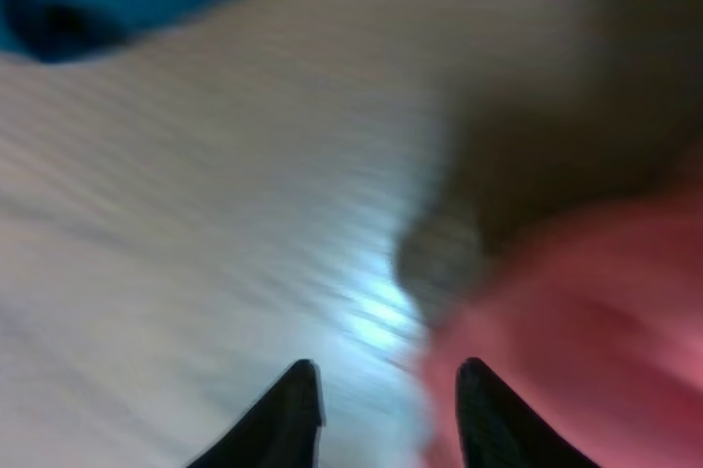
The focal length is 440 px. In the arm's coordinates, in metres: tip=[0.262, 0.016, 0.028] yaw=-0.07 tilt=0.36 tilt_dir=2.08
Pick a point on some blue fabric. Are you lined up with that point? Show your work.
Blue fabric: pixel (54, 23)
Going straight down, the gripper lands at: (412, 315)
Offset right in the image ≈ -0.118 m
Offset up in the image ≈ 0.090 m
Image right, in the arm's axes = (cos(yaw), sin(yaw)) = (cos(-0.07), sin(-0.07)) = (0.998, -0.070)
Image up, in the arm's axes = (-sin(yaw), cos(yaw)) = (0.070, 0.998)
Move = offset right * image right + offset up * image up = -0.118 * (0.998, -0.070) + 0.090 * (0.070, 0.998) = (-0.111, 0.098) m
Target = tip + move = (0.262, 0.016) + (-0.111, 0.098) = (0.151, 0.114) m
Length of the move = sqrt((-0.111)^2 + 0.098^2) = 0.148 m
Lined up (within 0.02 m)? 0.148 >= 0.02, so no
